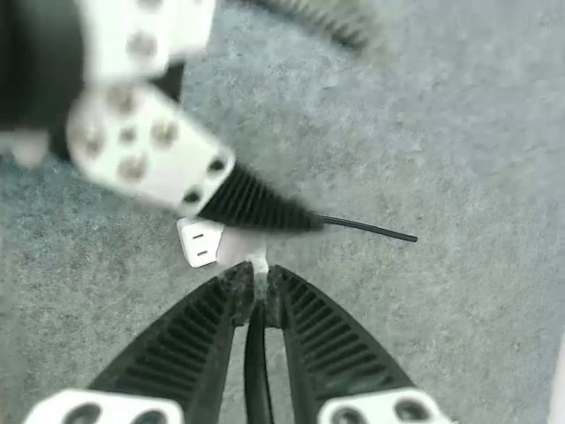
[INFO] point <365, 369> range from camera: 0.085 m
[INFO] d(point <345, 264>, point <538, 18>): 0.261 m
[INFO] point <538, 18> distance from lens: 0.332 m
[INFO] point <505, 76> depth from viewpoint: 0.331 m
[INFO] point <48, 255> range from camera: 0.245 m
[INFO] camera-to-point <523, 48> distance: 0.332 m
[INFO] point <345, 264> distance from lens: 0.315 m
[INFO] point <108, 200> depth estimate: 0.250 m
